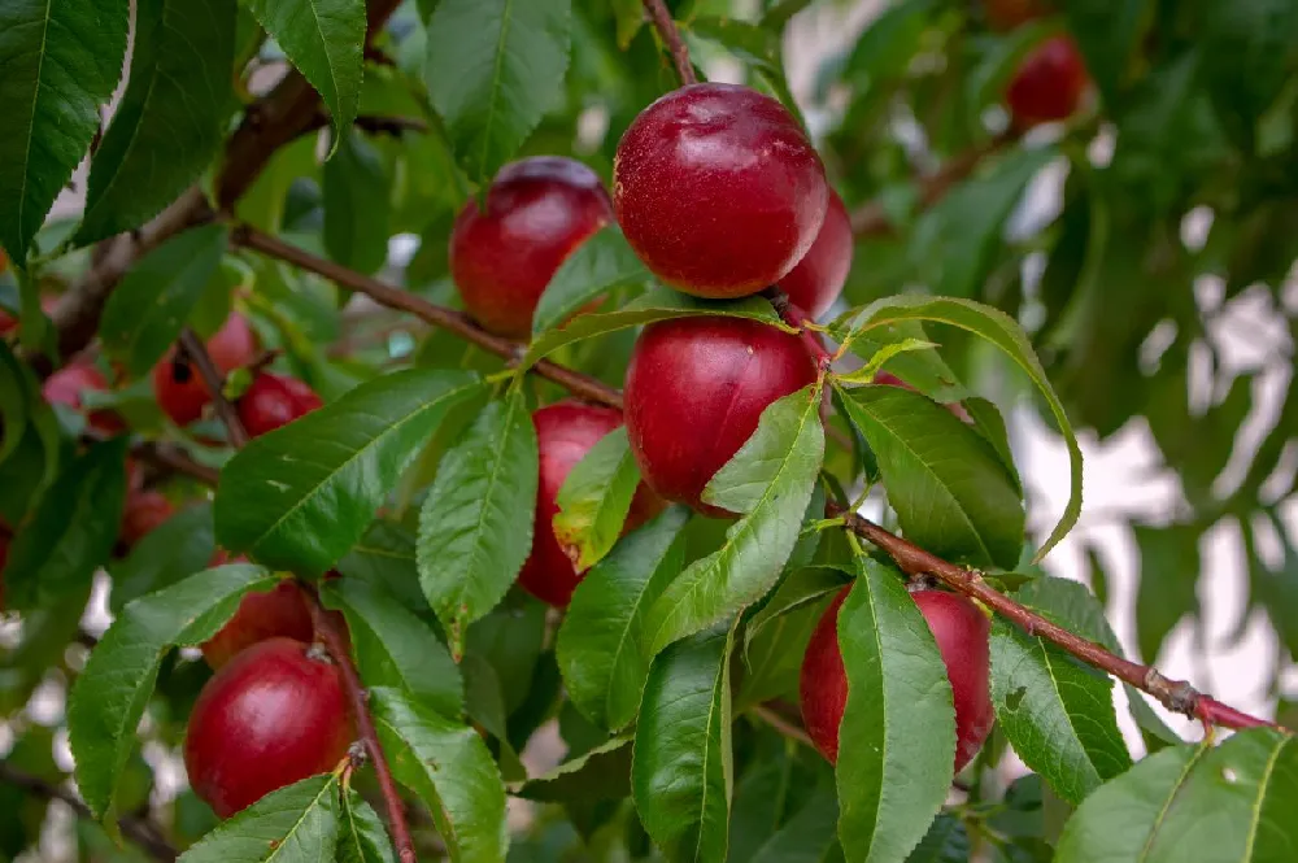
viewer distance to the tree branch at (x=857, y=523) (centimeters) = 48.5
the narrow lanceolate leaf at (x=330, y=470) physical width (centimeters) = 3.7
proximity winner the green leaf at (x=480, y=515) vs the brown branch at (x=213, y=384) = green leaf
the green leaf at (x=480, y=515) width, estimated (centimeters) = 3.1
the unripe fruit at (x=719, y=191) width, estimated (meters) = 0.057
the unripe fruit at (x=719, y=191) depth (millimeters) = 479
